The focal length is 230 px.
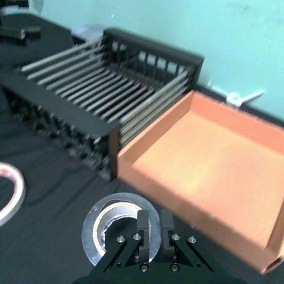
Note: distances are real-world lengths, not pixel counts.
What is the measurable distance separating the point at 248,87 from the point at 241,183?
0.713 feet

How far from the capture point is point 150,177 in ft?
0.863

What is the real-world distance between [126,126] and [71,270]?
0.164m

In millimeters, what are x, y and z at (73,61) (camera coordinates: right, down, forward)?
(-124, -147, 428)

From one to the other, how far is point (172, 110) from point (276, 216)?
0.201 meters

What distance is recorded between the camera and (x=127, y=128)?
288 mm

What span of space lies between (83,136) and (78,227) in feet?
0.406

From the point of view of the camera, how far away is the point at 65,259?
23.1 cm

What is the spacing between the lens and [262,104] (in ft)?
1.436

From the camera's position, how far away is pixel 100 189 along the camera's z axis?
0.964ft

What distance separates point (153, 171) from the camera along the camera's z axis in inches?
12.51

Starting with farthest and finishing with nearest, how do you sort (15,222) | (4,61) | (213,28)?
(4,61), (213,28), (15,222)

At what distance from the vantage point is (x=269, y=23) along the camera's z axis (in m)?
0.366

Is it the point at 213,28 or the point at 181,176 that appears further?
the point at 213,28

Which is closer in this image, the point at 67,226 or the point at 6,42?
the point at 67,226

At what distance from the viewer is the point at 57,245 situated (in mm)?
241

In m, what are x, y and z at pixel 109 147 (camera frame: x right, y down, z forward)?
(-0.036, 0.006, 0.261)
